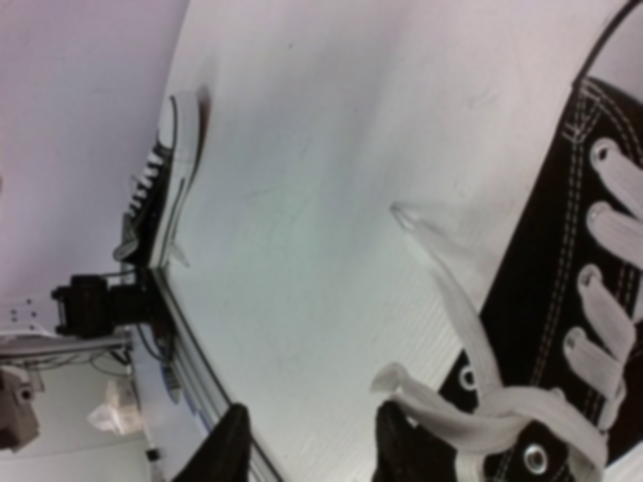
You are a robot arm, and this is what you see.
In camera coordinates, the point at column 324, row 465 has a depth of nine inches.
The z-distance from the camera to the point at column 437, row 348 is six inches.
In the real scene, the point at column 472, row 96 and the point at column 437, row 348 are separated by five inches, point to point.
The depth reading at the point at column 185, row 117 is thirteen inches.
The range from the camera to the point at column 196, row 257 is fifteen inches.
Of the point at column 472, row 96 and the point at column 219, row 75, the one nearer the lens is the point at column 472, row 96.
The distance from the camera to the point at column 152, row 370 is twenty-two inches.
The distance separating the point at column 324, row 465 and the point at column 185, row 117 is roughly thirteen inches.
